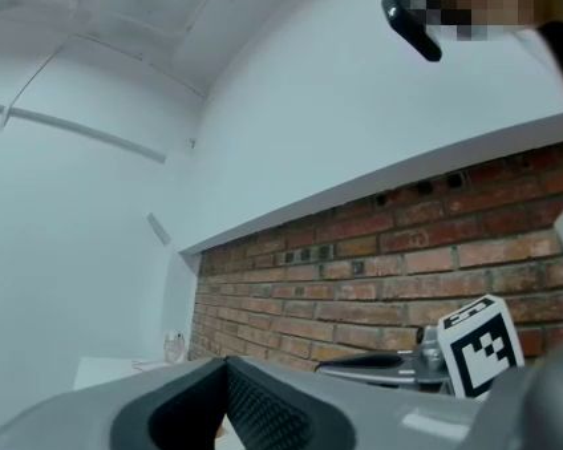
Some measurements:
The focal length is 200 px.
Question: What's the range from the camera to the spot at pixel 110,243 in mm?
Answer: 920 mm.

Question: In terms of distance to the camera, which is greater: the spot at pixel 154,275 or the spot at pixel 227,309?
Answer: The spot at pixel 154,275.

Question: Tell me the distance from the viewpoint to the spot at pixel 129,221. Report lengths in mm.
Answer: 1050 mm.

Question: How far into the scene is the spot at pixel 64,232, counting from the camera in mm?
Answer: 720 mm.

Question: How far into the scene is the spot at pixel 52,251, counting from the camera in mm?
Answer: 641 mm.

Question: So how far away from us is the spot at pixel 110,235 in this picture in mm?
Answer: 933 mm.

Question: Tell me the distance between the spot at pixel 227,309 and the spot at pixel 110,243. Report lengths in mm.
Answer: 835 mm.

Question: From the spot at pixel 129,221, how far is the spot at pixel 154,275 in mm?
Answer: 400 mm.

